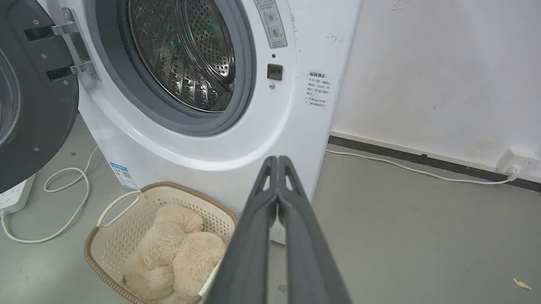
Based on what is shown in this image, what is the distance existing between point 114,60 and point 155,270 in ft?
1.454

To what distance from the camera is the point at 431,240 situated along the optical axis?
0.631 m

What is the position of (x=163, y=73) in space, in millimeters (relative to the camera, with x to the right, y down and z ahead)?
(-270, -197, 533)

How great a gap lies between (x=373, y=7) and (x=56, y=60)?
0.794 m

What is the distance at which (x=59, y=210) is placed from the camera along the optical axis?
0.671 m

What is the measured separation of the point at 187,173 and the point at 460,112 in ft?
2.926

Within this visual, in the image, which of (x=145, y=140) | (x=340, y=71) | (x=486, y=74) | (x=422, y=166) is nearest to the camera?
(x=340, y=71)

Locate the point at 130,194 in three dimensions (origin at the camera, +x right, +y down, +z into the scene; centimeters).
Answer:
(-34.6, 10.5, 52.6)

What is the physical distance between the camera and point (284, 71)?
0.310 m

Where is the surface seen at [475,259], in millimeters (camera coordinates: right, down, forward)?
(584, 309, 584)

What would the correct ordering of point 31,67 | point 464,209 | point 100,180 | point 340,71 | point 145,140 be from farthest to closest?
point 100,180 > point 464,209 > point 145,140 > point 31,67 > point 340,71

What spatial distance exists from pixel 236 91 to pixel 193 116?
0.202m

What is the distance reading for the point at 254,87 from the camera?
13.79 inches

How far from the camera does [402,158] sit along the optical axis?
2.868ft

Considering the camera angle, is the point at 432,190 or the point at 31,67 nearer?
the point at 31,67

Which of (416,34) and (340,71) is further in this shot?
(416,34)

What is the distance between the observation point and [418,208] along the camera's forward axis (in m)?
0.716

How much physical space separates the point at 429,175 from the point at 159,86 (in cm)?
98.4

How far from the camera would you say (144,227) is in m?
0.562

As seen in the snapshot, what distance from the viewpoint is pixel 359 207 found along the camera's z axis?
0.718 meters

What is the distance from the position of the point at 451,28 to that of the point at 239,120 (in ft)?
2.224

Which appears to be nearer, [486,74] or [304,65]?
[304,65]

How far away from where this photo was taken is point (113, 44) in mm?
421
